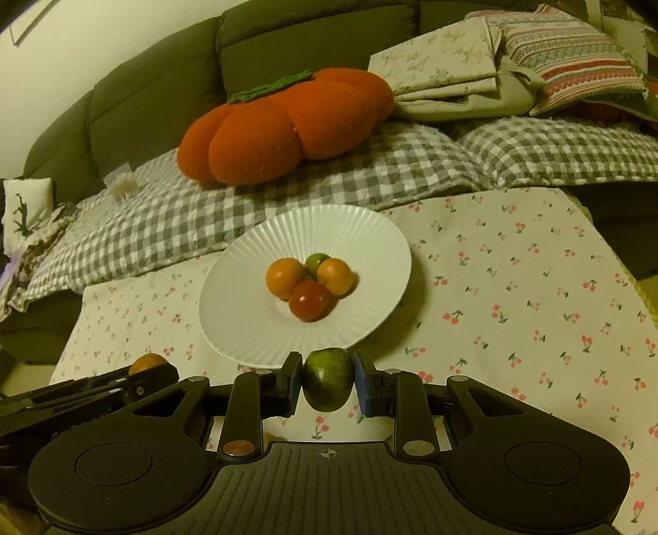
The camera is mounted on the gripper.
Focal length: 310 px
The estimated depth of point (432, 68) from the camera is 44 centimeters.
Point (446, 212) appears at a camera distance of 34 centimeters.
The real-world distance between point (354, 106) and point (312, 287) is approximately 25 centimeters.
In this photo, of point (260, 382) and point (548, 121), the more distant one is point (548, 121).
The depth of point (491, 309) is 25 centimeters.
Between point (354, 106) and point (312, 287), the more distant from the lens is point (354, 106).
